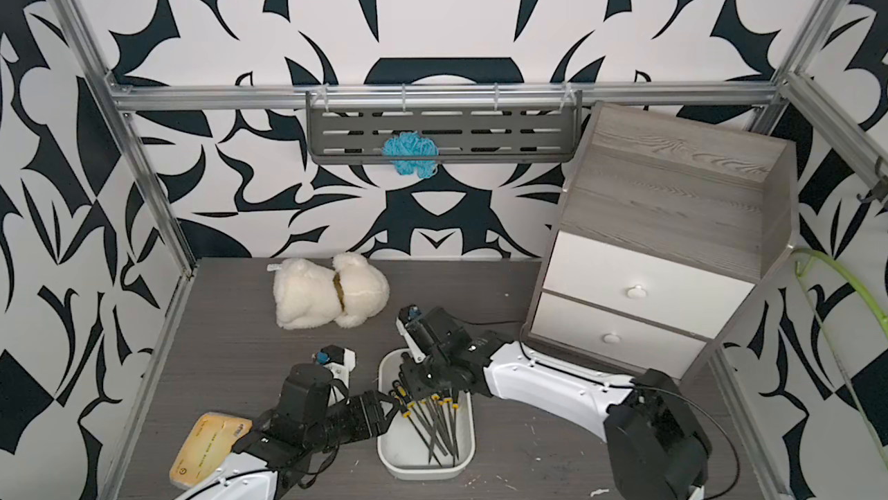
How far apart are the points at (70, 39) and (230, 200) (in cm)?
38.3
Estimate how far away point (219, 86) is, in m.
0.943
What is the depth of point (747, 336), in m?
1.034
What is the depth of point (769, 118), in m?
0.970
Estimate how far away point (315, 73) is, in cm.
92.4
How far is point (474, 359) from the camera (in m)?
0.673
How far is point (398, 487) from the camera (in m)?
0.887
